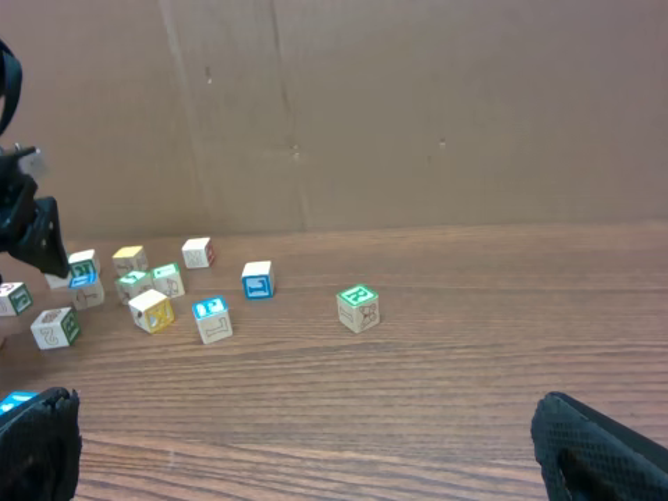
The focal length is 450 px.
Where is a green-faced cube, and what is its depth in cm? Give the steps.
Pixel: (358, 299)
Endpoints: (349, 288), (369, 328)
Apparent size = sqrt((369 - 349)^2 + (328 - 288)^2) = 45 px
Real size: about 4.2 cm
Depth = focal length * real size / apparent size = 450 * 4.2 / 45 = 42.0 cm
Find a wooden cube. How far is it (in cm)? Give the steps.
Pixel: (150, 305)
Endpoints: (143, 294), (161, 329)
Apparent size = sqrt((161 - 143)^2 + (329 - 294)^2) = 39 px
Real size: about 4.0 cm
Depth = focal length * real size / apparent size = 450 * 4.0 / 39 = 46.2 cm
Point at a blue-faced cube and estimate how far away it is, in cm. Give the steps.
Pixel: (209, 311)
Endpoints: (207, 300), (219, 340)
Apparent size = sqrt((219 - 207)^2 + (340 - 300)^2) = 42 px
Real size: about 4.0 cm
Depth = focal length * real size / apparent size = 450 * 4.0 / 42 = 42.9 cm
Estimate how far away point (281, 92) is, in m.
0.575
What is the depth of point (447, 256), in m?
0.534
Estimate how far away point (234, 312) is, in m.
0.482
